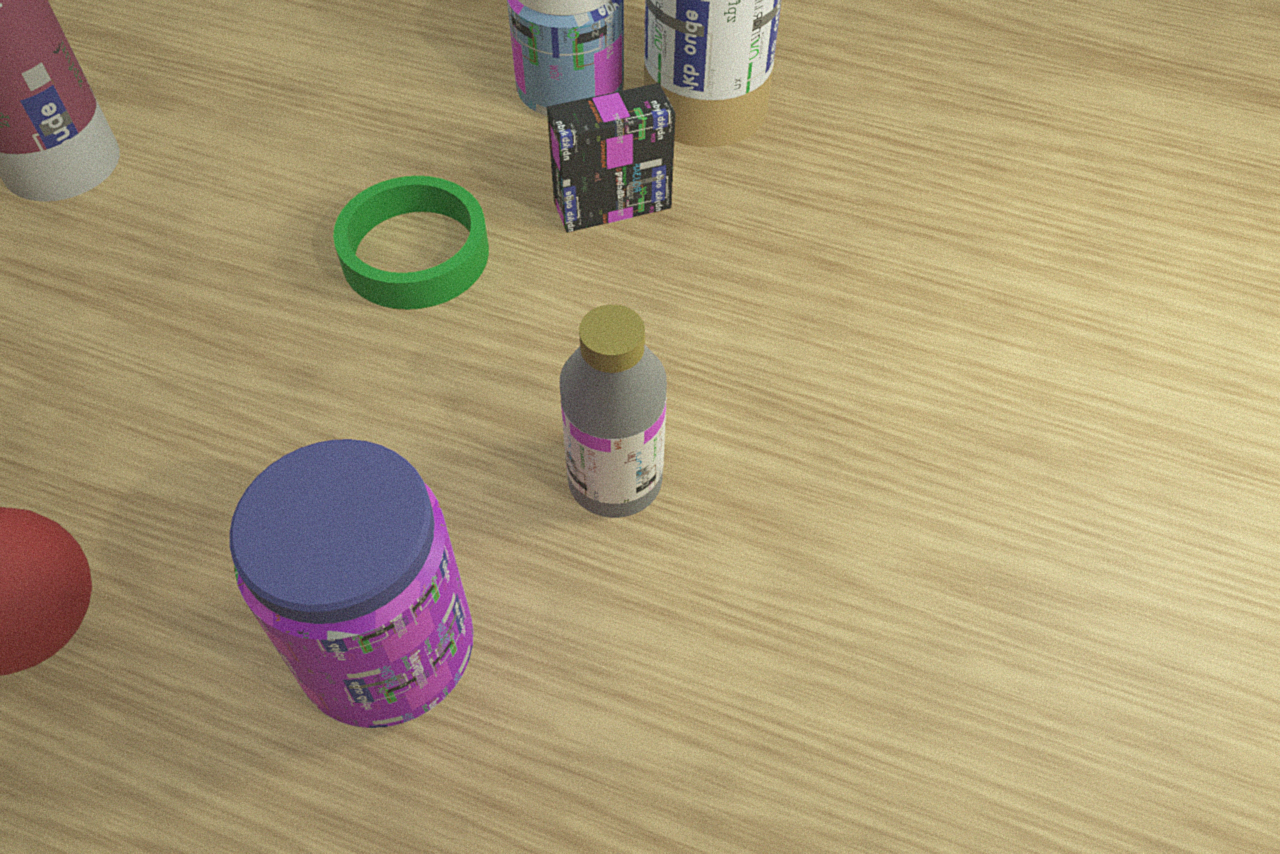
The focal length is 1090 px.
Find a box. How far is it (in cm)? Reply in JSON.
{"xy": [612, 156], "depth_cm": 66.6}
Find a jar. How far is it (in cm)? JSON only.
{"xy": [354, 580], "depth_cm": 42.2}
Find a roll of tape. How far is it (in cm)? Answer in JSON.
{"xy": [406, 202], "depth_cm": 70.7}
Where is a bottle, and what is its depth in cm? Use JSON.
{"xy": [613, 414], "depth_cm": 51.1}
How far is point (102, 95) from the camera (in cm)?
78.1
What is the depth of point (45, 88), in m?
0.663
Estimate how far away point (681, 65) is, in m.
0.705
